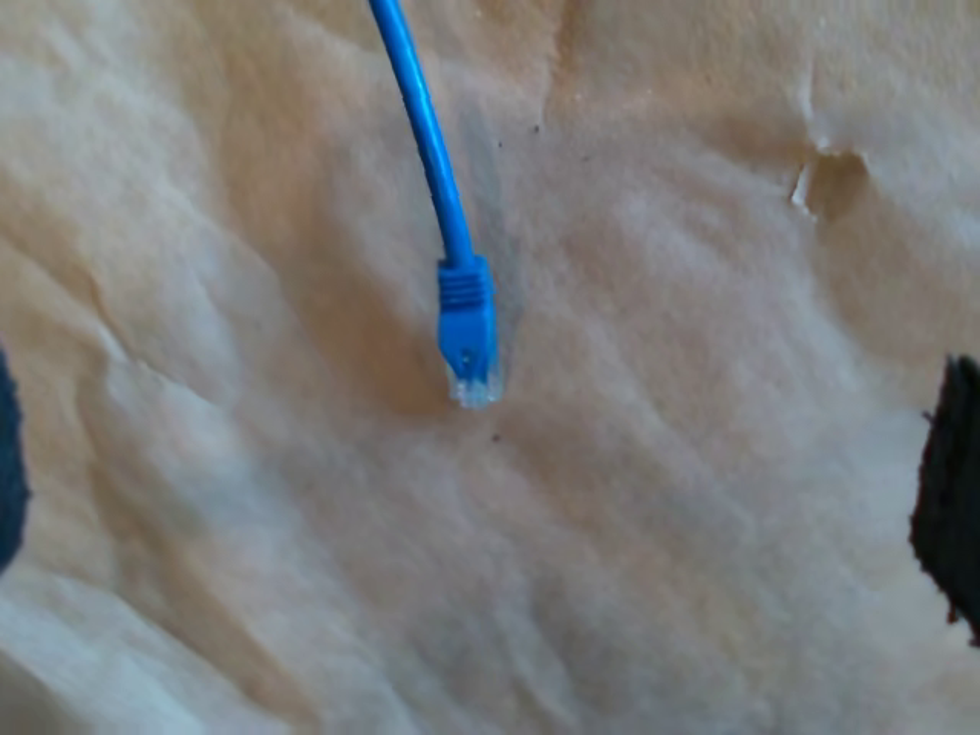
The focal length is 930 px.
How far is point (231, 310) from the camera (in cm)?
22.9
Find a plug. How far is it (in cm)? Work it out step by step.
Location: (467, 313)
Edge pixels: (438, 335), (494, 330)
Size in pixels = √((494 - 438)² + (335 - 330)²) = 56 px
Actual size ≈ 1.3 cm
Distance = focal length · actual size / size in pixels = 930 · 1.3 / 56 = 21.6 cm
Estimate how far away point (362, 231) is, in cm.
22.3
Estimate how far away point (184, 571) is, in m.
0.248
